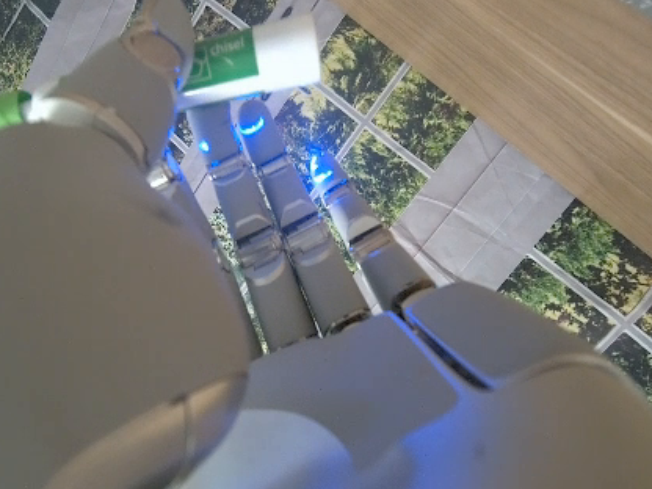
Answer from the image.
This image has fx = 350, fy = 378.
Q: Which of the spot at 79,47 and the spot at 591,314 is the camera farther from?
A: the spot at 79,47
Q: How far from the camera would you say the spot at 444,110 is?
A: 50.5 cm
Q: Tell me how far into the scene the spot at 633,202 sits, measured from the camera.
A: 39.9 cm
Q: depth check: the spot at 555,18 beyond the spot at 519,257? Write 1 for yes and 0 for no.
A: 0
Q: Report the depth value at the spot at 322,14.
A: 53.3 cm
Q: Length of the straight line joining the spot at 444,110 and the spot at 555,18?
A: 22.5 cm
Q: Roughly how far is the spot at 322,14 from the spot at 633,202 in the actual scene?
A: 44.2 cm
